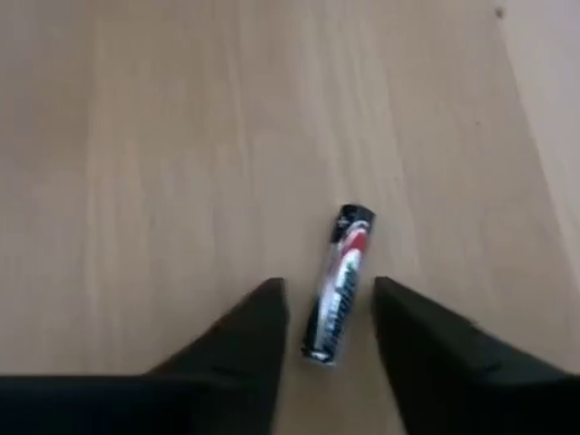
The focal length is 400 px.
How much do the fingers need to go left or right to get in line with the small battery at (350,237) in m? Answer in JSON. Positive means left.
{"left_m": -0.004}
